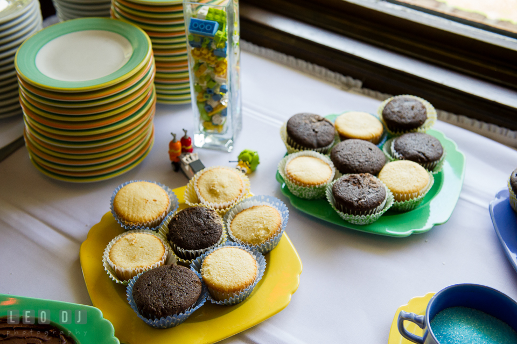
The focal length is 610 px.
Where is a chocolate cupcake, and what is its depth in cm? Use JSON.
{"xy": [166, 291], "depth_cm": 57.5}
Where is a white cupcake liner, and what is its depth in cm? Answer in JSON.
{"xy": [169, 318], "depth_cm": 56.7}
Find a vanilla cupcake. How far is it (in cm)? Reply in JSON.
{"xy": [135, 253], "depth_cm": 61.5}
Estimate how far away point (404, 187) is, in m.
0.68
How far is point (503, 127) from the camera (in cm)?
82.7
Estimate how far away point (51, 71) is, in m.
0.68
